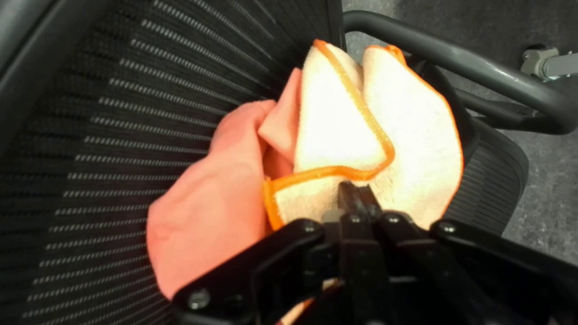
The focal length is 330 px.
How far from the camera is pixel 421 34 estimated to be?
38.4 centimetres

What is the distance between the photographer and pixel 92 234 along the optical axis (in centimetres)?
17.8

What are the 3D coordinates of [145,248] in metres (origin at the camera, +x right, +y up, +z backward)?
(-0.095, -0.055, -0.216)

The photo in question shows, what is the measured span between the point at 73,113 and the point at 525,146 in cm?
125.7

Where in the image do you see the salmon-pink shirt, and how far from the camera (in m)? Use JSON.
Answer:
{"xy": [207, 212], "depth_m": 0.189}

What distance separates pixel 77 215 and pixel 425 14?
1099 mm

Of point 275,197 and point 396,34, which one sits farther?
point 396,34

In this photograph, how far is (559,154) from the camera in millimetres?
1069

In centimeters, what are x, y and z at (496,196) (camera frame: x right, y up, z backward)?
(40.7, -6.5, -65.4)

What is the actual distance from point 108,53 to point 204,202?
90 mm

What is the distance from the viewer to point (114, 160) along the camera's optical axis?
0.546ft

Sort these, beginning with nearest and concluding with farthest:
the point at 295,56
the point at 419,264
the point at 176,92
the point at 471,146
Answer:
the point at 419,264 → the point at 176,92 → the point at 295,56 → the point at 471,146

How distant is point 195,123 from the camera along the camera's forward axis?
0.198 metres

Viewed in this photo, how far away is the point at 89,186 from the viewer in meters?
0.163

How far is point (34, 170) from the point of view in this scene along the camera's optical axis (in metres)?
0.139

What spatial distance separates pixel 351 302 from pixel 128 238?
0.166 meters

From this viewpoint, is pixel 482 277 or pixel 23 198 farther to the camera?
pixel 23 198

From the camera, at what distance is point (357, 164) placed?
0.187 metres
